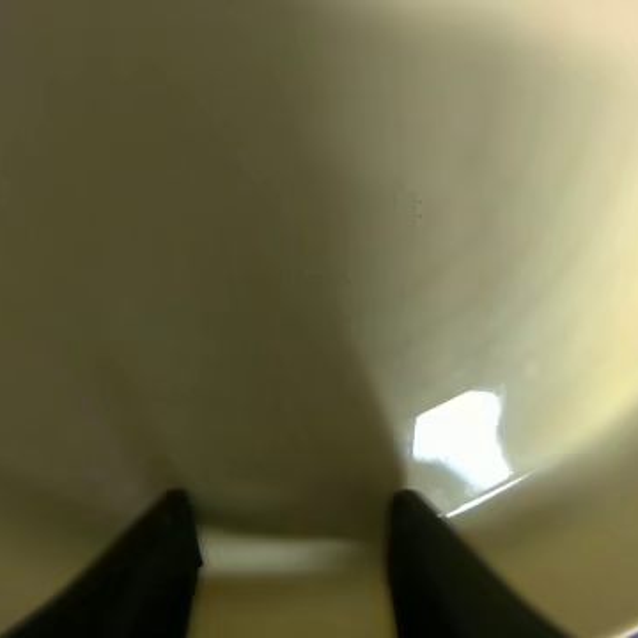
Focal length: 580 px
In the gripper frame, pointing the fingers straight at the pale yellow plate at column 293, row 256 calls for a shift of 0.002 meters to the right and 0.040 meters up.
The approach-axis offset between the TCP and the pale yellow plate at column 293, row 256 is 0.019 meters.
